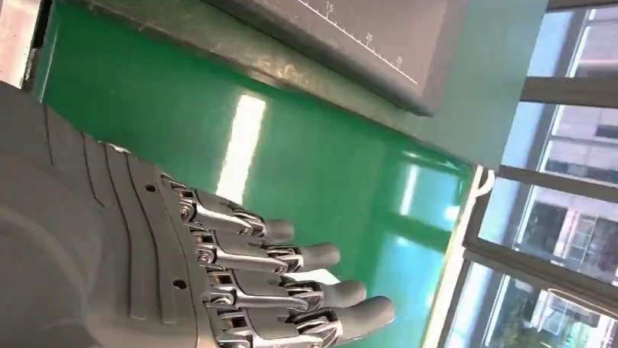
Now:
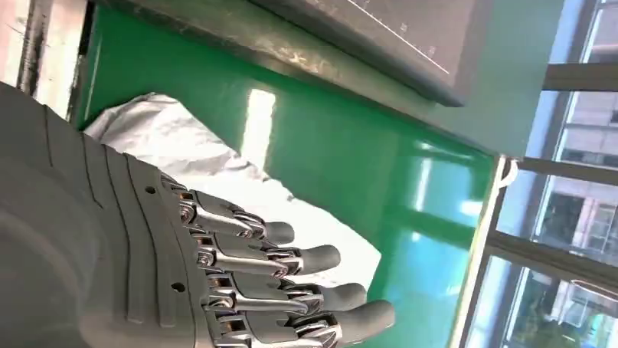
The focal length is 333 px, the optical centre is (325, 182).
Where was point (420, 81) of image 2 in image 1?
[388, 90]
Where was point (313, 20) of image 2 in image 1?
[274, 26]
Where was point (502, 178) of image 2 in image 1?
[479, 187]
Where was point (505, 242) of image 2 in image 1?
[486, 249]
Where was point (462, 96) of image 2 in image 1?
[432, 106]
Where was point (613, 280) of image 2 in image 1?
[590, 291]
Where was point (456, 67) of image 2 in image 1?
[426, 78]
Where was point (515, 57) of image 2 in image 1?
[492, 69]
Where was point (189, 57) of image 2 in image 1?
[150, 57]
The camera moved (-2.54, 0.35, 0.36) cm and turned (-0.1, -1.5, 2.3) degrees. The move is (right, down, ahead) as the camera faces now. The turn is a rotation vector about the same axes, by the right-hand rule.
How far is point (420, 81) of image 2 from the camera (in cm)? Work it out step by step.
In image 1: (388, 90)
Lens distortion: small
Without the rotation = (388, 90) rotated by (0.1, 1.5, -2.3) degrees = (393, 86)
Shift in x = 393 - 420 = -27 px
Pixels from centre = 393 - 325 = 68 px
Depth = (focal length * move right - pixels from centre * move ahead) / shift = (333 * (-2.54) - 68 * 0.36) / (-27) = (-845.82 - 24.48) / (-27) = -870.3 / (-27) = 32.2 cm
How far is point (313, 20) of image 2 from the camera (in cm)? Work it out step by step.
In image 1: (274, 26)
Lens distortion: small
Without the rotation = (274, 26) rotated by (0.1, 1.5, -2.3) degrees = (277, 28)
Shift in x = 277 - 313 = -36 px
Pixels from centre = 277 - 325 = -48 px
Depth = (focal length * move right - pixels from centre * move ahead) / shift = (333 * (-2.54) - (-48) * 0.36) / (-36) = (-845.82 - (-17.28)) / (-36) = -828.54 / (-36) = 23.0 cm
